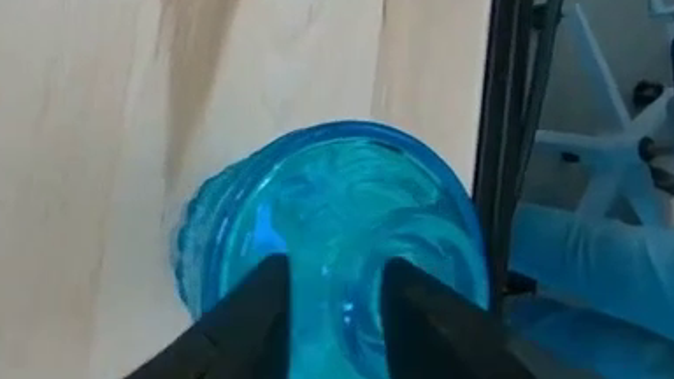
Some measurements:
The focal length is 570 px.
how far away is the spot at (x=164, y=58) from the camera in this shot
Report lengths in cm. 17.8 cm
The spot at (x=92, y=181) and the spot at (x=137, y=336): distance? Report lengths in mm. 51 mm
